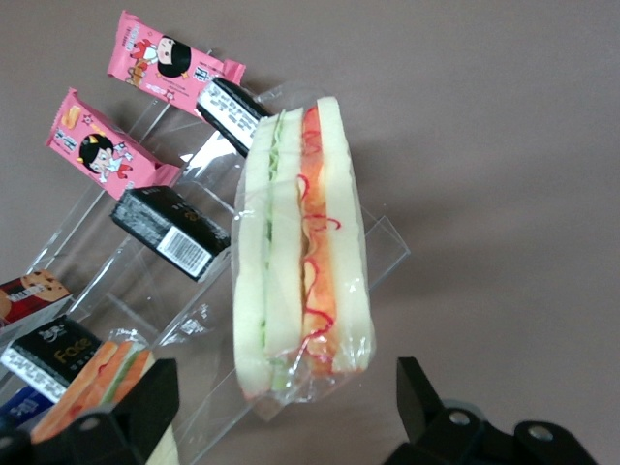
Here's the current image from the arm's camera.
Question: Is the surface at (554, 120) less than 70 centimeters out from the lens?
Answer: Yes.

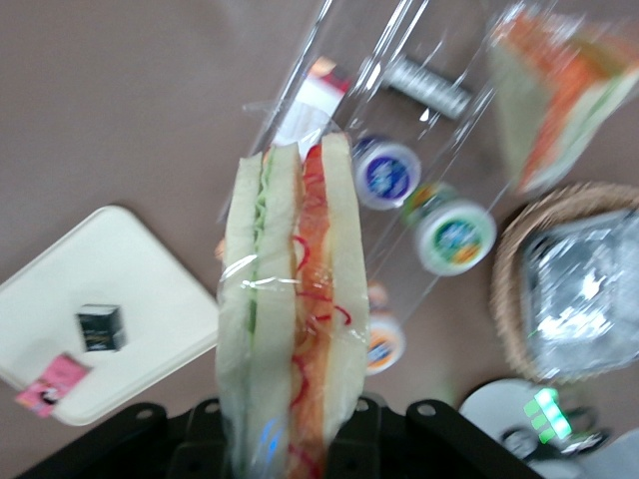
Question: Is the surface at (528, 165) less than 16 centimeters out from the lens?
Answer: No.

